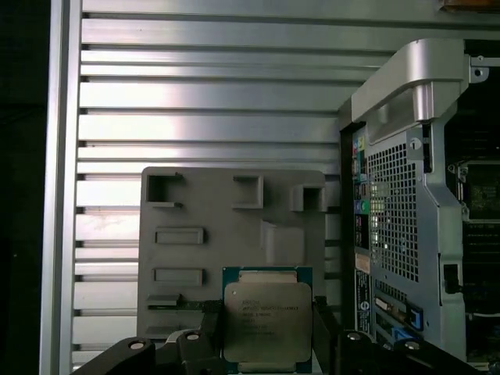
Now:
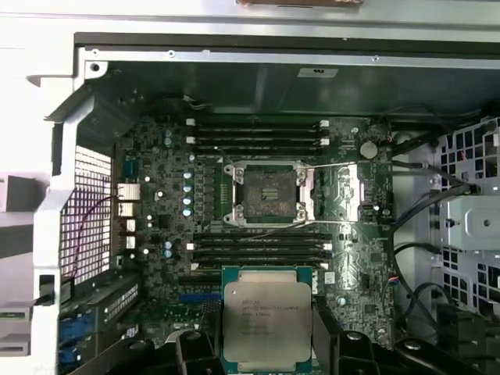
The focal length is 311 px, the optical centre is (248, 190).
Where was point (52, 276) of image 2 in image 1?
[455, 266]
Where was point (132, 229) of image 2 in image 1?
[374, 225]
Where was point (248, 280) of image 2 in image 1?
moved
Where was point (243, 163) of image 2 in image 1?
[464, 163]
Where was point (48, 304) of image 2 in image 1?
[452, 292]
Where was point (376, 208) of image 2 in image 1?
out of view
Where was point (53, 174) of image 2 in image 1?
[425, 171]
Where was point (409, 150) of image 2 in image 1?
out of view
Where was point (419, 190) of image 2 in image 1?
out of view
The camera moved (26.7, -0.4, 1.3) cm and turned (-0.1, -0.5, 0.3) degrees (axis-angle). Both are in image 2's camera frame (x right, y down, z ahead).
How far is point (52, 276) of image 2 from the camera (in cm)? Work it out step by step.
Same point in image 1: (455, 266)
Lens distortion: small
Without the rotation = (455, 266) rotated by (0.1, 0.5, -0.3) degrees = (459, 265)
Parallax in x = 459 - 52 = 407 px
Pixels from centre = 459 - 248 = 211 px
Depth = (focal length × move right - pixels from centre × move ahead) / parallax = (311 × 26.7 - 211 × 1.3) / 407 = (8303.7 - 274.3) / 407 = 8029.4 / 407 = 19.7 cm
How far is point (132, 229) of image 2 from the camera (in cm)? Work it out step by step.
Same point in image 1: (374, 225)
Lens distortion: small
Without the rotation = (374, 225) rotated by (0.1, 0.5, -0.3) degrees = (377, 224)
Parallax in x = 377 - 132 = 245 px
Pixels from centre = 377 - 248 = 129 px
Depth = (focal length × move right - pixels from centre × move ahead) / parallax = (311 × 26.7 - 129 × 1.3) / 245 = (8303.7 - 167.7) / 245 = 8136 / 245 = 33.2 cm
